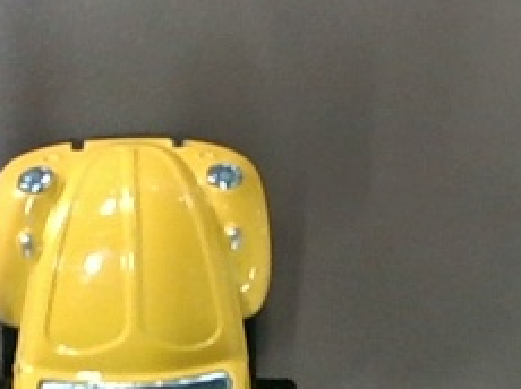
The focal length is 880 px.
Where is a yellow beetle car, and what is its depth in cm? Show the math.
Pixel: (125, 243)
Edge pixels: (14, 382), (250, 382)
Size in the image = 250 - 14 = 236 px
Actual size: about 3.5 cm
Distance = focal length * actual size / size in the image = 880 * 3.5 / 236 = 13.1 cm
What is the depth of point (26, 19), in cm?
15.5
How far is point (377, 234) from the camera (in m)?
0.17
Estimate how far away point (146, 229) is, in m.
0.13
